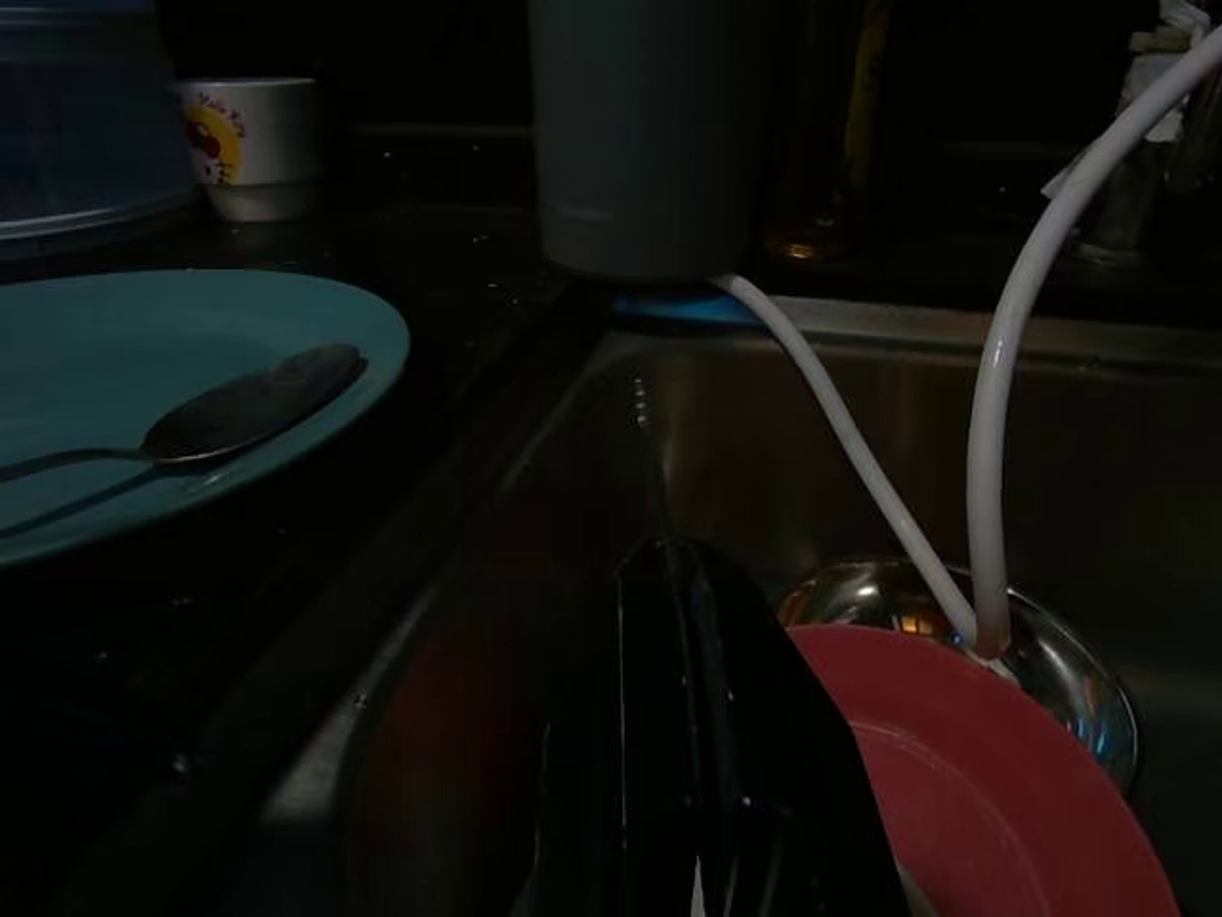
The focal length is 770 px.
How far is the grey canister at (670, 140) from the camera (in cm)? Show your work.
Actual size ~ 10.6 cm
Edges: (537, 140), (757, 140)
Size in the image = 757 - 537 = 220 px
Distance = focal length * actual size / size in the image = 770 * 10.6 / 220 = 37.1 cm
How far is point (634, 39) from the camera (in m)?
0.331
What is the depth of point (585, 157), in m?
0.359
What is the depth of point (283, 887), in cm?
14.5
